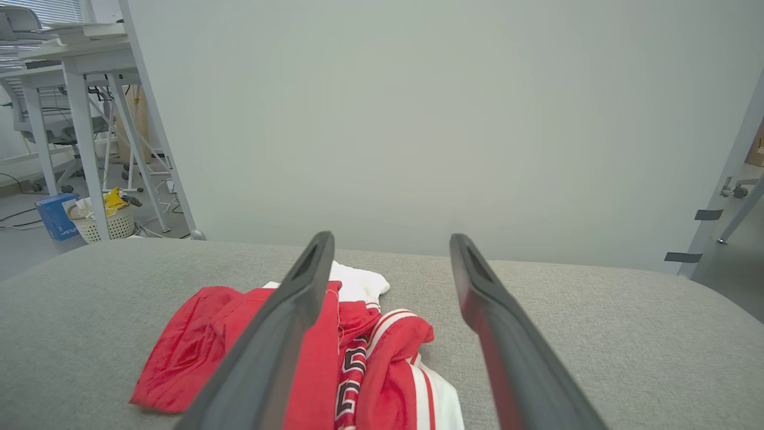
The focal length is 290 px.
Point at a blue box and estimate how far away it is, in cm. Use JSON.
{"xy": [54, 205], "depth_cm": 132.3}
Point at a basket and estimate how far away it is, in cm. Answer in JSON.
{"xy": [120, 221], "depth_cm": 130.0}
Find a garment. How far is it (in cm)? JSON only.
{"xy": [364, 384], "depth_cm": 20.4}
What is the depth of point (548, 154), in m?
0.538
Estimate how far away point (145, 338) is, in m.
0.296
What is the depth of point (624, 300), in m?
0.342
